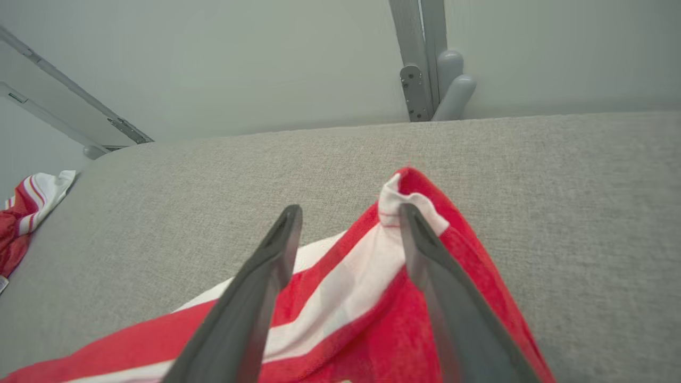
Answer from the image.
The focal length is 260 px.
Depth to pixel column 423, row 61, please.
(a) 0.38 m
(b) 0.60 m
(a) 0.38 m
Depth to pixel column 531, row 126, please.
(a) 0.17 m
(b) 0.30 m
(a) 0.17 m
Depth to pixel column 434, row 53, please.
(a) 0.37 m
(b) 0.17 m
(a) 0.37 m
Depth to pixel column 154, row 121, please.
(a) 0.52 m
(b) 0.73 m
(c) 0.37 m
(b) 0.73 m
